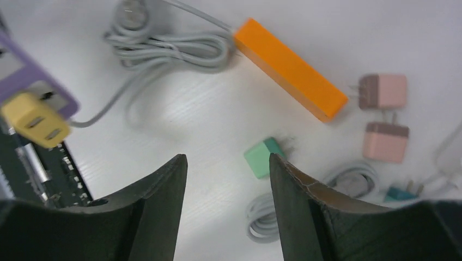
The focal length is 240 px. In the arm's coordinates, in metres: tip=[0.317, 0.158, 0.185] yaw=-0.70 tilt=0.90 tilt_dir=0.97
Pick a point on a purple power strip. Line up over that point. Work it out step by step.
Purple power strip: pixel (24, 77)
Going straight down, the gripper lands at: (245, 144)
Offset right in the image ≈ -0.192 m
Offset up in the image ≈ 0.067 m
Image right, in the arm's axes = (cos(yaw), sin(yaw)) = (cos(-0.70), sin(-0.70)) = (0.765, -0.644)
Image up, in the arm's axes = (-sin(yaw), cos(yaw)) = (0.644, 0.765)
Move = offset right * image right + offset up * image up = -0.192 * (0.765, -0.644) + 0.067 * (0.644, 0.765) = (-0.104, 0.175) m
New position = tip + move = (0.317, 0.158) + (-0.104, 0.175) = (0.213, 0.333) m
Distance to move = sqrt((-0.104)^2 + 0.175^2) = 0.204 m
Already lined up (within 0.02 m)? 0.204 >= 0.02, so no
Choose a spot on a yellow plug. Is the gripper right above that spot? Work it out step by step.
Yellow plug: pixel (37, 122)
Going straight down, the gripper lands at: (245, 144)
Offset right in the image ≈ -0.166 m
Offset up in the image ≈ 0.025 m
Image right, in the arm's axes = (cos(yaw), sin(yaw)) = (cos(-0.70), sin(-0.70)) = (0.765, -0.644)
Image up, in the arm's axes = (-sin(yaw), cos(yaw)) = (0.644, 0.765)
Move = offset right * image right + offset up * image up = -0.166 * (0.765, -0.644) + 0.025 * (0.644, 0.765) = (-0.111, 0.126) m
New position = tip + move = (0.317, 0.158) + (-0.111, 0.126) = (0.206, 0.284) m
Distance to move = sqrt((-0.111)^2 + 0.126^2) = 0.168 m
Lined up (within 0.02 m)? 0.168 >= 0.02, so no
